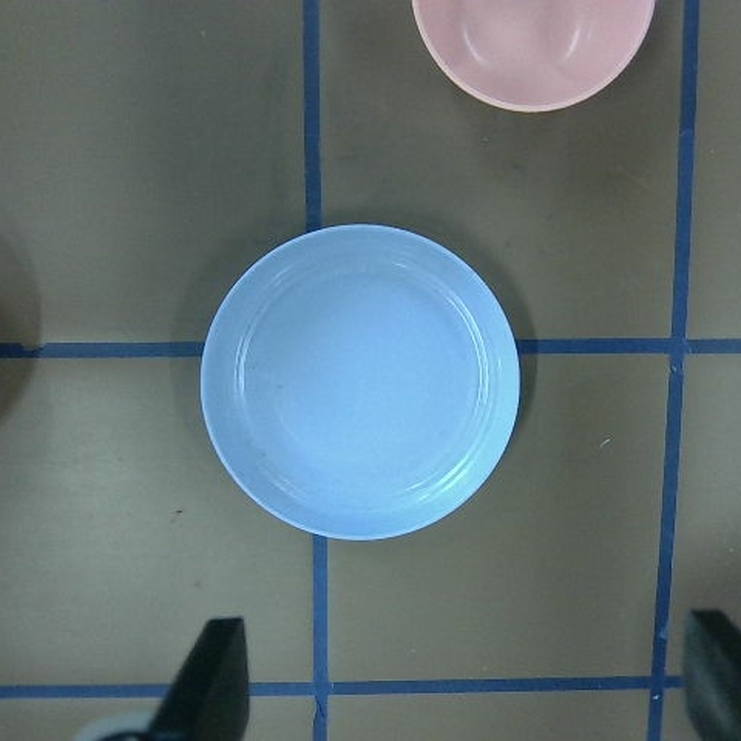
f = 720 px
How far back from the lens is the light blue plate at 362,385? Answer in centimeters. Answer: That's 46.9 cm.
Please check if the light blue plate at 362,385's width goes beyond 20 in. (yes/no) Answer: no
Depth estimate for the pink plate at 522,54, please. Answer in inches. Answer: Roughly 17.3 in.
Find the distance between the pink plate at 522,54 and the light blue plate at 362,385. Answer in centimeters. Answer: approx 22.9 cm
